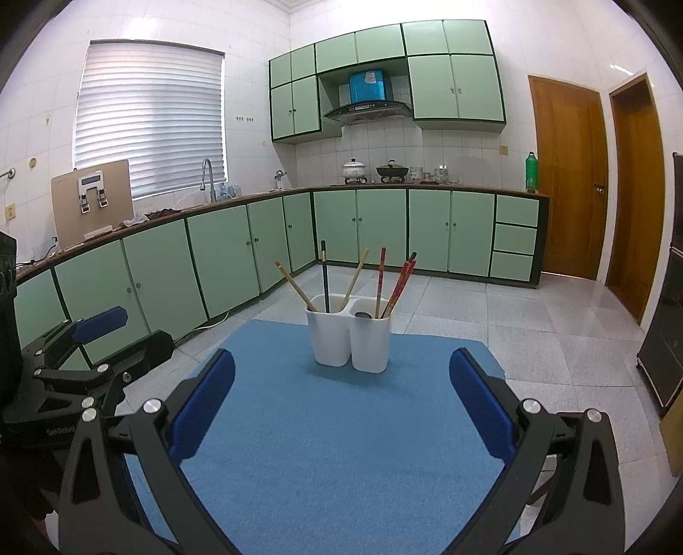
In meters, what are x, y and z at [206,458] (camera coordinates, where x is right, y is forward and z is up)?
(-0.198, 0.277, -0.262)

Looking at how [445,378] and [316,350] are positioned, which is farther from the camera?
[316,350]

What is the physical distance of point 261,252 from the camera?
1893mm

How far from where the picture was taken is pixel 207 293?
4.981 feet

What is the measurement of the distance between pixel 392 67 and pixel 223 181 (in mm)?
1911

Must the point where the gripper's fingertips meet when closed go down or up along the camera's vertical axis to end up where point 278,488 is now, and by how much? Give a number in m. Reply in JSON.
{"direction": "down", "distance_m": 0.230}

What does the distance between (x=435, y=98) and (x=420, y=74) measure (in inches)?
10.03

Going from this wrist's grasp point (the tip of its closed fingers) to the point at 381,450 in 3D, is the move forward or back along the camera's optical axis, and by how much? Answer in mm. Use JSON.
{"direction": "forward", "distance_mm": 172}

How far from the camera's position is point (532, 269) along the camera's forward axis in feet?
5.632

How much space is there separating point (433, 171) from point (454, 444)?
2.213m

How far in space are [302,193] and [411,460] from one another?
231.2 cm

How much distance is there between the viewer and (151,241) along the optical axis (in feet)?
3.713

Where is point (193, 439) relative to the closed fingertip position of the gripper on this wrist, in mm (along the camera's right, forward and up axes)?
(-55, -60, -21)

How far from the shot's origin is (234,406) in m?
0.383

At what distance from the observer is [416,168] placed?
2.018 m

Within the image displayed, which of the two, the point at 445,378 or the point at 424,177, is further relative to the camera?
the point at 424,177

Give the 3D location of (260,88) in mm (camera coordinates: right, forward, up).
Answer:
(-876, 2151, 2034)

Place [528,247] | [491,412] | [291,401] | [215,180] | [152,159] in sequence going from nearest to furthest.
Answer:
[491,412] < [291,401] < [152,159] < [528,247] < [215,180]

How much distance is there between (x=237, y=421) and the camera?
353mm

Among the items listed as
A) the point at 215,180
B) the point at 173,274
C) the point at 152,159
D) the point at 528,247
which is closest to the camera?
the point at 173,274

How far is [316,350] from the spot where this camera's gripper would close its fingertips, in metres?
0.370

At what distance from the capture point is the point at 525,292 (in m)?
1.732

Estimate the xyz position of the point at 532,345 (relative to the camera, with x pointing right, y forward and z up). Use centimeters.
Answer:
(106.3, 115.6, -37.2)

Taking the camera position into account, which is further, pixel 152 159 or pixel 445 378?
pixel 152 159

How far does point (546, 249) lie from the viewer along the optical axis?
2.002 meters

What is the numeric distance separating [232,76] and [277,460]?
286.9cm

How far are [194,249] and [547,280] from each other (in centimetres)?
284.2
